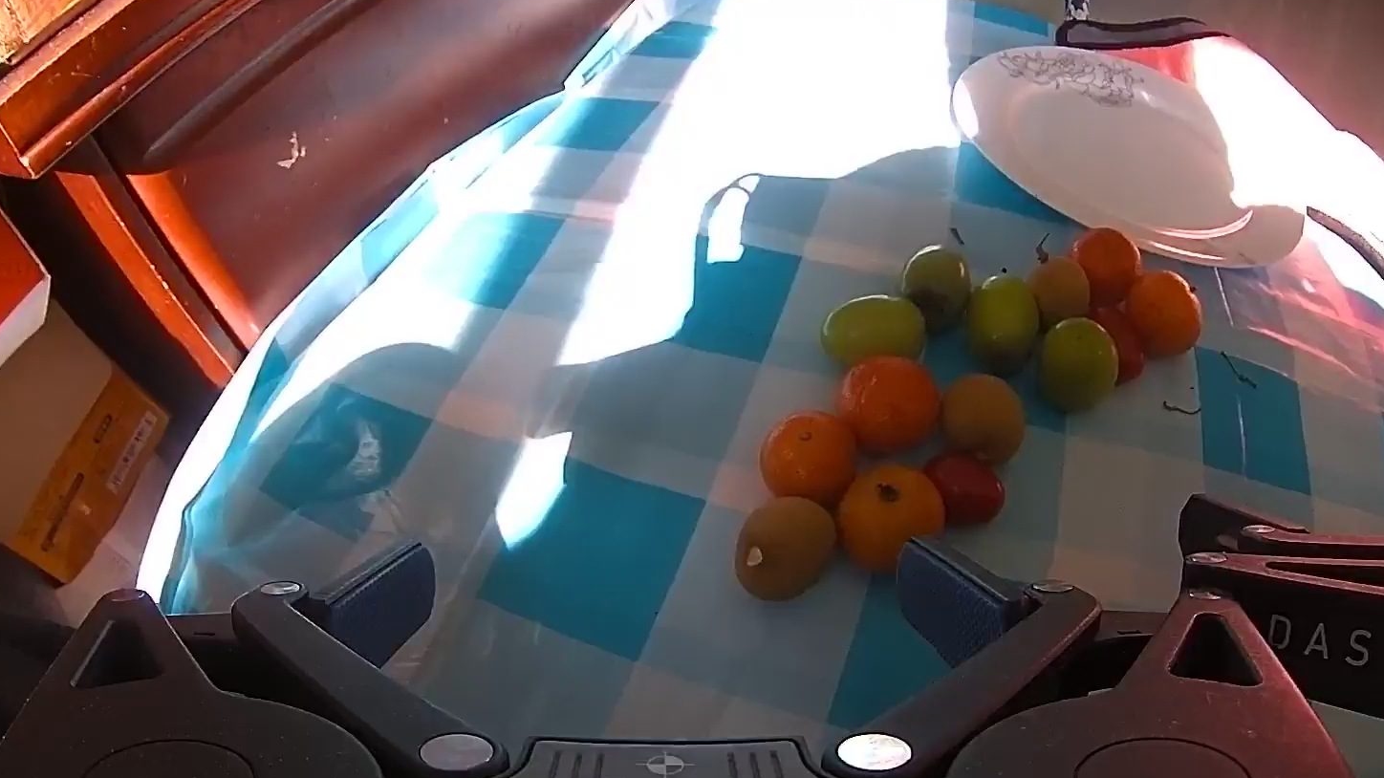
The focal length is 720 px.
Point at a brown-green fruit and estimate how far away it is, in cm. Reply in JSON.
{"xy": [786, 547], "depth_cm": 19.0}
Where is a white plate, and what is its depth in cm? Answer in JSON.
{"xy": [1104, 137], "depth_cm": 31.6}
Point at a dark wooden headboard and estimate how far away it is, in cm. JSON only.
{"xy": [196, 141], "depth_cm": 20.9}
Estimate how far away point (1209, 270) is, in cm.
25.3
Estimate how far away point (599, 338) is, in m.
0.273
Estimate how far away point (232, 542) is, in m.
0.234
